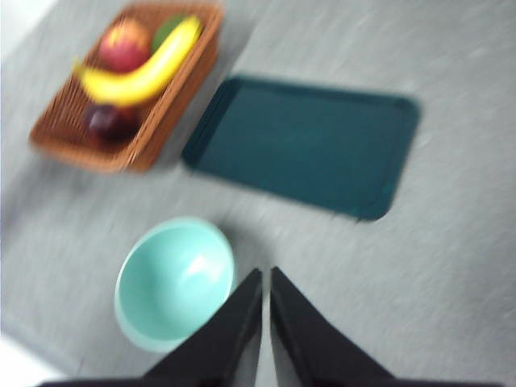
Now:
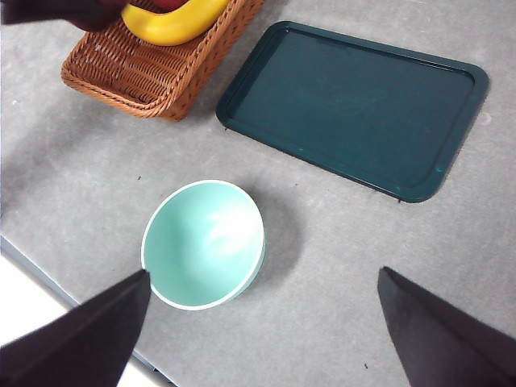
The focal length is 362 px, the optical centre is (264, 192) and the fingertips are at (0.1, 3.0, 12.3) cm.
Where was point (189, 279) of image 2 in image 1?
[165, 318]
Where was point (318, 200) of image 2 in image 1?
[284, 229]
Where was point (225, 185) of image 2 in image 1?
[193, 226]
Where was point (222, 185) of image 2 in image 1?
[190, 226]
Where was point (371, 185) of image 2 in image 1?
[330, 210]
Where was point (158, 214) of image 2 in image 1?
[129, 261]
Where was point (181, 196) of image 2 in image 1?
[152, 241]
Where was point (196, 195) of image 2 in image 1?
[166, 239]
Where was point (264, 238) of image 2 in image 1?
[234, 271]
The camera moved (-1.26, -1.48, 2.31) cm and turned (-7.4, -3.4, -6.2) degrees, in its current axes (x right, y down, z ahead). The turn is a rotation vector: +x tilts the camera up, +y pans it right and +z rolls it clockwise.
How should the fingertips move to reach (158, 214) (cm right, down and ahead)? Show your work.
Match in image 1: (129, 261)
Lens distortion: small, but the shift is too small to rely on once the turn is undone
Depth by eye ≈ 36.5 cm
Right of the camera = (x - centre x) * depth / focal length = (158 - 264) * 36.5 / 362 = -10.7 cm
Down from the camera = (y - centre y) * depth / focal length = (214 - 192) * 36.5 / 362 = 2.2 cm
From the fingertips = (right, down, depth) - fingertips = (-10.7, 2.2, 36.5) - (0.1, 3.0, 12.3) = (-10.8, -0.8, 24.2) cm
Between the fingers? no
